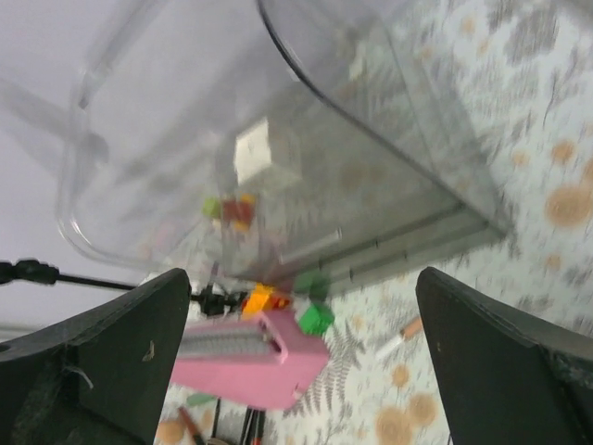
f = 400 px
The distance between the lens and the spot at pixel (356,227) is 33.3 centimeters.
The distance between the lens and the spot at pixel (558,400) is 6.5 centimeters.
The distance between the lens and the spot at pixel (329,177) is 28.1 centimeters.
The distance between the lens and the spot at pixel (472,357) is 9.9 centimeters.
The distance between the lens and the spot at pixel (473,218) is 32.6 centimeters.
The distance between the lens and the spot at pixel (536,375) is 7.1 centimeters.
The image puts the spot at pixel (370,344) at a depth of 45.9 centimeters.
